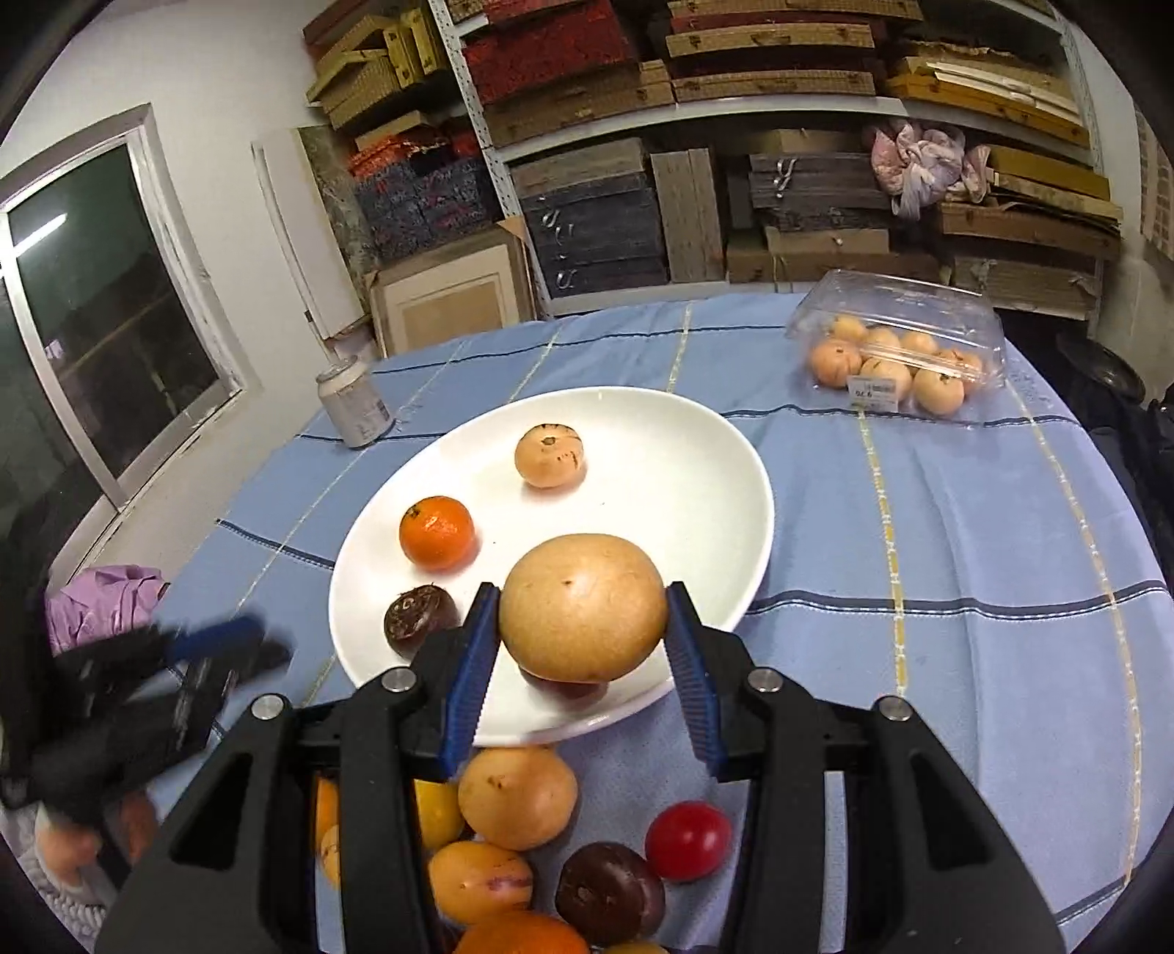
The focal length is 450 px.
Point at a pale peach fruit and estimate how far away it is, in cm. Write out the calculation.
Pixel: (551, 457)
Edge pixels: (513, 457), (585, 457)
Span in pixels = 585 - 513 = 72 px
Actual span ≈ 4.6 cm
Depth = focal length * actual span / span in pixels = 450 * 4.6 / 72 = 28.8 cm
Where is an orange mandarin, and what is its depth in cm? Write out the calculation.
Pixel: (435, 533)
Edge pixels: (411, 507), (463, 559)
Span in pixels = sqrt((463 - 411)^2 + (559 - 507)^2) = 74 px
Actual span ≈ 4.4 cm
Depth = focal length * actual span / span in pixels = 450 * 4.4 / 74 = 26.8 cm
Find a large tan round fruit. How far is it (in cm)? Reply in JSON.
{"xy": [584, 606], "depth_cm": 10.0}
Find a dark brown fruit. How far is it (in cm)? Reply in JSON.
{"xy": [420, 621], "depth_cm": 20.9}
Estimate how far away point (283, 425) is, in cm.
123.6
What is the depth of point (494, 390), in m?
0.462
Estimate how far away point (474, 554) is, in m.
0.272
